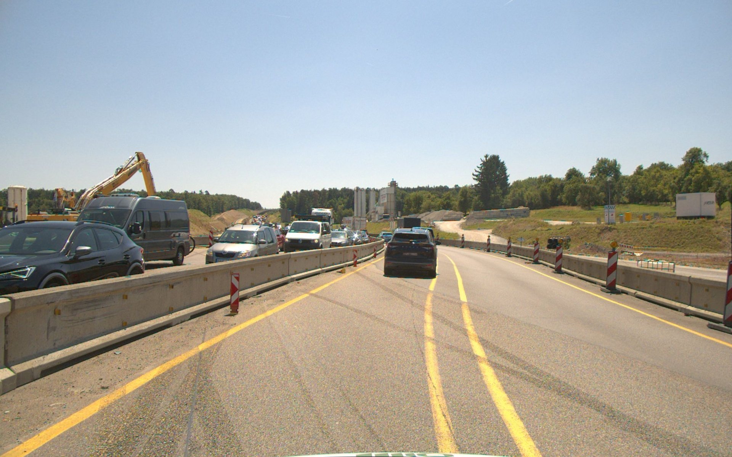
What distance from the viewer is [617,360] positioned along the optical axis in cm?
751

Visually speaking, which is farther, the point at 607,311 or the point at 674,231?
the point at 674,231

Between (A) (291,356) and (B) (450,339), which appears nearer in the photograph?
(A) (291,356)

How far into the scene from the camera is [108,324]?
24.6 ft

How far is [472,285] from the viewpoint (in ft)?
59.3

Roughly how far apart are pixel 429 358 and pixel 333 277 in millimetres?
12550

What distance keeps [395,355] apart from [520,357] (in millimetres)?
1540

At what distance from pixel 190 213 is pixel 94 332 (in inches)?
720

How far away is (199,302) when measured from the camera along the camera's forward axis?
10561mm

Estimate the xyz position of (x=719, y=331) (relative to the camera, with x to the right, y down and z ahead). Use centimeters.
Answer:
(596, 176, 1057)

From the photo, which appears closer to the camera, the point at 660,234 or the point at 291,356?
the point at 291,356

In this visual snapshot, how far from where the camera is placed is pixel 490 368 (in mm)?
6806

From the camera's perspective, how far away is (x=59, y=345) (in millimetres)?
6451

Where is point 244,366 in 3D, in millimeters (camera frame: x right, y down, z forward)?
(-1379, 1471, 6671)

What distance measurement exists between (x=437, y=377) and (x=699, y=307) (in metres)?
9.08

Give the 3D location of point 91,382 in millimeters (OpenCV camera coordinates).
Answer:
(-2692, 1442, 5913)

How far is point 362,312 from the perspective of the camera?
441 inches

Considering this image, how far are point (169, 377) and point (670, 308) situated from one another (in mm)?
11783

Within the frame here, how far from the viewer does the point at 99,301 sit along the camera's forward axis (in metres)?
7.29

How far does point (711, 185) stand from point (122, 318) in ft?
44.1

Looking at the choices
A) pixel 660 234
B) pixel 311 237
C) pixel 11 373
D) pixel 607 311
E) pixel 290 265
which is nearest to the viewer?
pixel 11 373

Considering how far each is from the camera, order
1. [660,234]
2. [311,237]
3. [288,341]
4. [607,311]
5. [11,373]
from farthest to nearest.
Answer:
1. [660,234]
2. [311,237]
3. [607,311]
4. [288,341]
5. [11,373]

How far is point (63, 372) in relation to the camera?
6.27m
